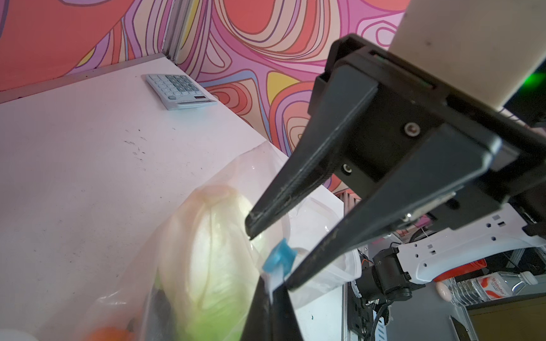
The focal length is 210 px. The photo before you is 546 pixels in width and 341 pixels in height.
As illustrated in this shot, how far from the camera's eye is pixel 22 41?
33.4 cm

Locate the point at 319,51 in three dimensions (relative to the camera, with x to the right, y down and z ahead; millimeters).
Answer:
(122, -293, 554)

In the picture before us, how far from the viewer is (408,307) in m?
0.593

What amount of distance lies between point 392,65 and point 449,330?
0.863 m

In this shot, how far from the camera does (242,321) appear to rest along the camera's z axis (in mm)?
149

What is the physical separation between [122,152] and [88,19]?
0.854 ft

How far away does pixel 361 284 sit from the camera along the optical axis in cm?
47.5

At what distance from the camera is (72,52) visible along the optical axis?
412 millimetres

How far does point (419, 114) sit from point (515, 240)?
1.217ft

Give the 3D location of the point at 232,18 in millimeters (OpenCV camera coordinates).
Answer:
(-113, -391, 573)

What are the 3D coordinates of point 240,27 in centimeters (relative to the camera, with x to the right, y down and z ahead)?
(-9.1, -37.1, 57.8)

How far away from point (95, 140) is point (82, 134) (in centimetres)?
2.2

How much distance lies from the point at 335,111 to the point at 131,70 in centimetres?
60.2

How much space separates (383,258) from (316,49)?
494 millimetres

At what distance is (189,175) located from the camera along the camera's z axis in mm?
438

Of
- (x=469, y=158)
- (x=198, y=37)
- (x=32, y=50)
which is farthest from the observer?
(x=198, y=37)

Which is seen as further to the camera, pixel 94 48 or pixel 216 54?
pixel 216 54

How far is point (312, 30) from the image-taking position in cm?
53.3

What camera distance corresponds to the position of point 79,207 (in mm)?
305

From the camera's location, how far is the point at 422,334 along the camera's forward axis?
565 mm

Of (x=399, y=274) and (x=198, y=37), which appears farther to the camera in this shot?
(x=198, y=37)

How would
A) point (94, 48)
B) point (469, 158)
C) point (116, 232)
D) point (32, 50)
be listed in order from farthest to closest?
1. point (94, 48)
2. point (32, 50)
3. point (116, 232)
4. point (469, 158)
